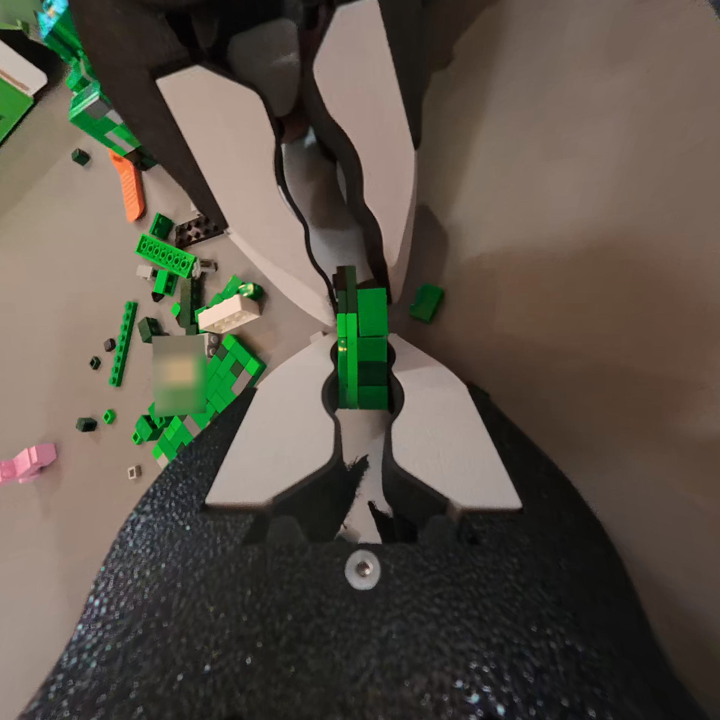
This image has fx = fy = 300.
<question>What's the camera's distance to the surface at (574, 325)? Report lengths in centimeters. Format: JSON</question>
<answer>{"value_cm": 12.2}</answer>
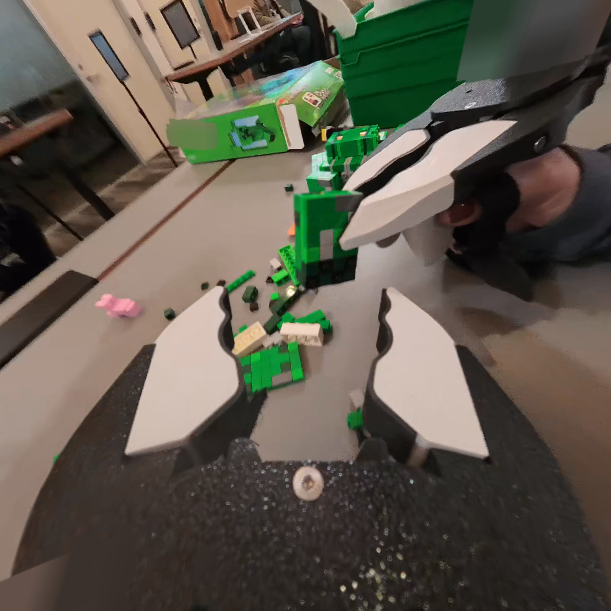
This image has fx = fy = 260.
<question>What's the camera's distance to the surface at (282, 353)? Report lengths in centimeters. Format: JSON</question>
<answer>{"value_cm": 20.3}</answer>
